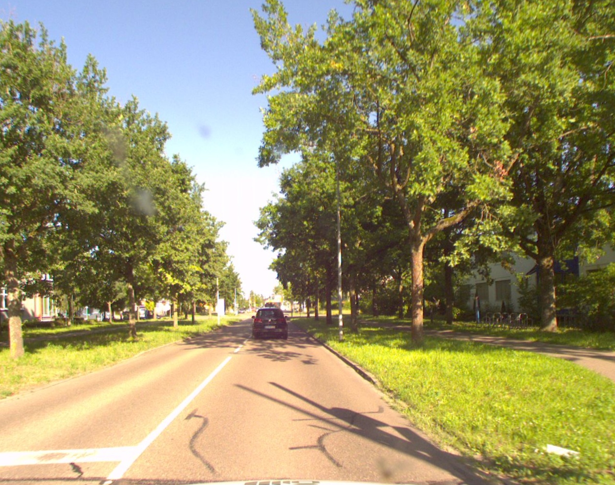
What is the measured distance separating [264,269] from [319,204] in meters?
28.9

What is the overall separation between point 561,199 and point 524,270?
1934 cm

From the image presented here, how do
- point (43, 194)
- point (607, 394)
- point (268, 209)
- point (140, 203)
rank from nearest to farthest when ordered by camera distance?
point (607, 394)
point (43, 194)
point (140, 203)
point (268, 209)

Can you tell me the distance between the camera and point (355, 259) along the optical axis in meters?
22.5

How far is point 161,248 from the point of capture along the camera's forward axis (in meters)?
25.1

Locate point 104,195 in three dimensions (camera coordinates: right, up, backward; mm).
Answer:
(-5529, 1242, -12591)

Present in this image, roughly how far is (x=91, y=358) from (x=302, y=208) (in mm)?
11274

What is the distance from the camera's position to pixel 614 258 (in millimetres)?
29490

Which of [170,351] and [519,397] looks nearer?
[519,397]

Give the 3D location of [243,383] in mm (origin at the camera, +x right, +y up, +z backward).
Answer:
(-1394, -2970, -9669)

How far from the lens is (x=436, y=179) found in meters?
8.35

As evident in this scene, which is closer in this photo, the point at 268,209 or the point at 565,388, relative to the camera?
the point at 565,388

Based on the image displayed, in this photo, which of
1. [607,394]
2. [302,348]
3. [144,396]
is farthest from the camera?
[302,348]

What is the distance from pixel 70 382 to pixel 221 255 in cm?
3040

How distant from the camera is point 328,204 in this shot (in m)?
26.0

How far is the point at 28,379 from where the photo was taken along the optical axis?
10513 mm

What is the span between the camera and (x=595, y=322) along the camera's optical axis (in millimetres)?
23630

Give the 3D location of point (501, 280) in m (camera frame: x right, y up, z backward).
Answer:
(17.14, -3.54, -43.53)

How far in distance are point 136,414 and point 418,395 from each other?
4490mm

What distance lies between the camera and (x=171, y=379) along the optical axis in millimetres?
10421

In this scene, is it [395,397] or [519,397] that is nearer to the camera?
[519,397]

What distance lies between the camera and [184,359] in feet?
48.8

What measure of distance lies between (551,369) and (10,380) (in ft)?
38.4
